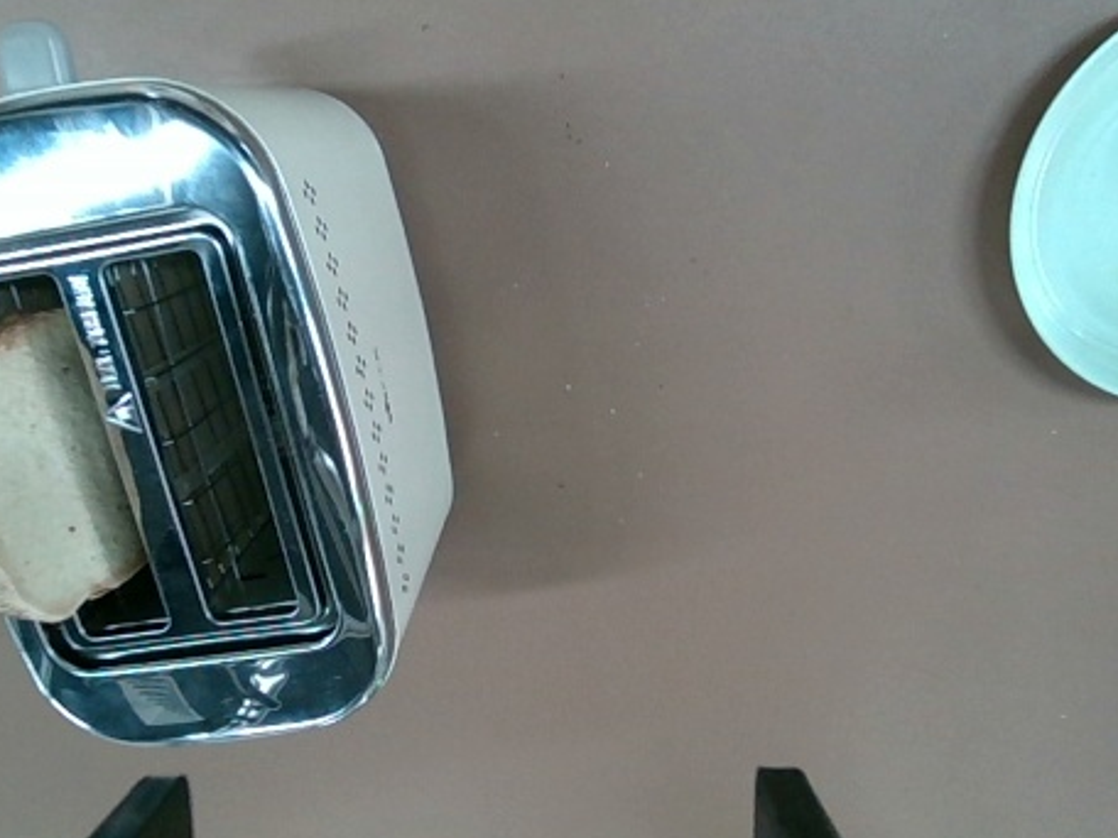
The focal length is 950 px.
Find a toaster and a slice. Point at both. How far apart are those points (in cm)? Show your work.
Toaster: pixel (214, 238), depth ~ 31.1 cm
Slice: pixel (11, 471), depth ~ 31.8 cm
Offset in the image plane ~ 10.5 cm
Depth offset = 31.8 - 31.1 = 0.7 cm
Distance = sqrt(offset in the image plane**2 + depth offset**2) = sqrt(10.5**2 + 0.7**2) = 10.5 cm
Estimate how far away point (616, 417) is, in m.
0.521
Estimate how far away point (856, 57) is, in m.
0.454
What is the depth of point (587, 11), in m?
0.454
